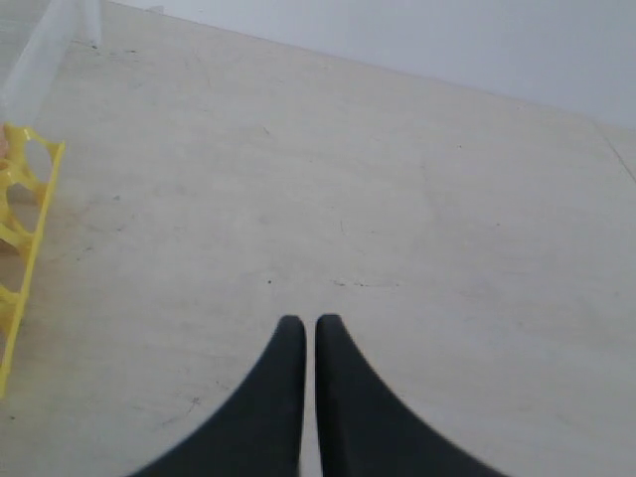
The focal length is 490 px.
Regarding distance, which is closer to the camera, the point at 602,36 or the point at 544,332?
the point at 544,332

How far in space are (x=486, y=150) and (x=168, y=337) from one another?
0.41 metres

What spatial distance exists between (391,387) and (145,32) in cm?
48.5

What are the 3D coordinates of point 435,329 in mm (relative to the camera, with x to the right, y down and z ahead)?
(82, 76, 338)

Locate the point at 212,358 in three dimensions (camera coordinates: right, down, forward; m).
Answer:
(-0.061, 0.082, 0.287)

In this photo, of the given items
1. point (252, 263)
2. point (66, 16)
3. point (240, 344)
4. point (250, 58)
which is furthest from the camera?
point (250, 58)

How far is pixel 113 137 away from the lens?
16.04 inches

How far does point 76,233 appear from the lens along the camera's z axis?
1.088 feet

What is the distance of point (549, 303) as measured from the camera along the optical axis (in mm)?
384

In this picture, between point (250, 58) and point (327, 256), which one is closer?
point (327, 256)

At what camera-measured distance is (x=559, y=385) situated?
32.9 centimetres

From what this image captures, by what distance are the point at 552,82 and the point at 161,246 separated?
0.54 metres

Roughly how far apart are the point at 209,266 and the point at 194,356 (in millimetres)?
69

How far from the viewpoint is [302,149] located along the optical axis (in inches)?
18.38

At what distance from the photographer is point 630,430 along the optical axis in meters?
0.32

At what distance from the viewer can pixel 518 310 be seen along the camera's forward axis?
14.58 inches

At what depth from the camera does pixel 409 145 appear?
517mm

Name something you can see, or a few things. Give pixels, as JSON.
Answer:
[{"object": "clear box", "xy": [40, 55]}]
